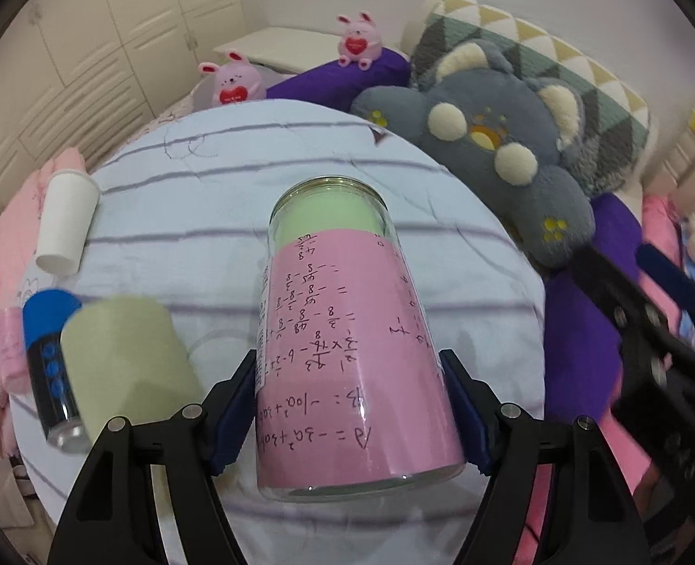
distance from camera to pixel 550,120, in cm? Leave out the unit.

41.4

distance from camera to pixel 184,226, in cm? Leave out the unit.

19.8

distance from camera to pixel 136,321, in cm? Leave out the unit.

11.3

